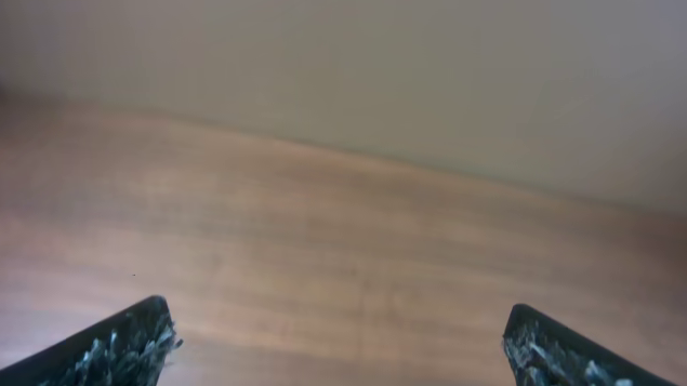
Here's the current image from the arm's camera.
### i need the depth for pixel (629, 31)
A rough figure will do. Write numbers in words.
Fifty-one centimetres.

### In this picture, how far from the camera is pixel (241, 131)? A rough figure will do. Write numbers in words.
Sixty-three centimetres.

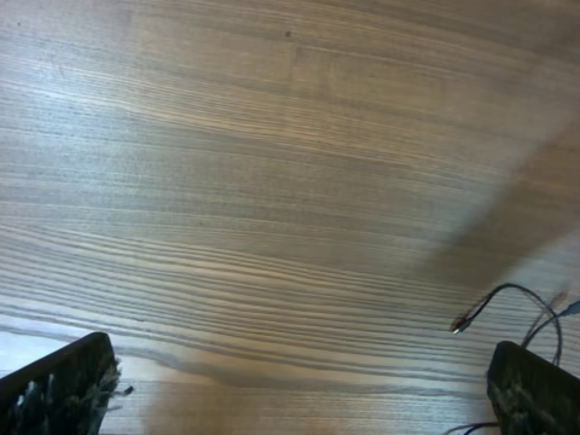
### i need the depth for pixel (38, 279)
A rough figure will do. Write numbers in words.
Forty centimetres.

### In this picture, how far from the camera is pixel (178, 231)? A rough figure will do. Write numbers in words.
Forty-one centimetres.

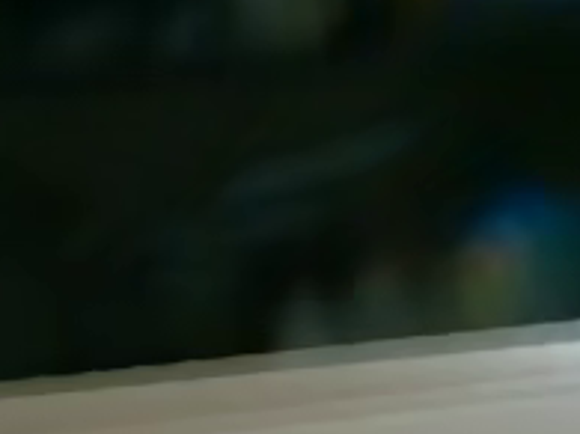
### i need the depth for pixel (349, 227)
A rough figure will do. Write numbers in words.
Two hundred forty-one centimetres.

### In this picture, how far from the camera is pixel (447, 236)? A rough figure will do. Write numbers in words.
Two hundred forty-seven centimetres.

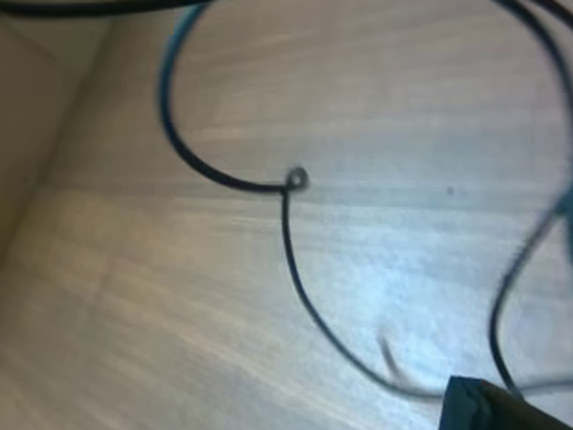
### i need the depth for pixel (178, 196)
A rough figure will do. Write numbers in words.
Fifty-five centimetres.

### In this picture, how far from the camera is pixel (30, 414)? A rough figure will do. Write numbers in words.
Fifty-six centimetres.

